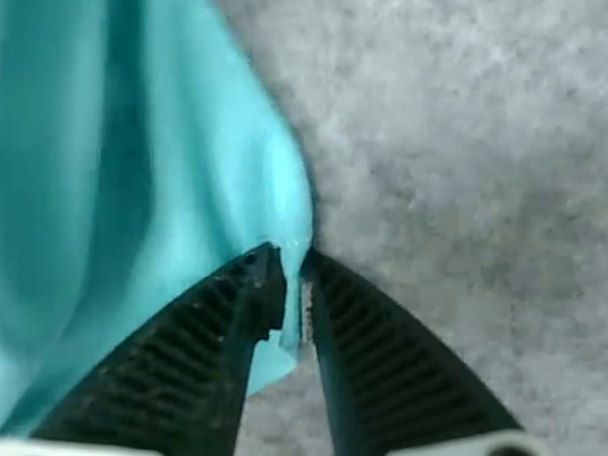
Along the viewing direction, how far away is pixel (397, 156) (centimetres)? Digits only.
11.4

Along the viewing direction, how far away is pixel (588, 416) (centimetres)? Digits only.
13.7

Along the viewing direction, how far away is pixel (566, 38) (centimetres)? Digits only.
10.1

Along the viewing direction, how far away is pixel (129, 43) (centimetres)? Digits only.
10.6

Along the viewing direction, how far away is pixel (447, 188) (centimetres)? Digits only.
11.6

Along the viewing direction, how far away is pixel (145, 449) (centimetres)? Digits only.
8.3

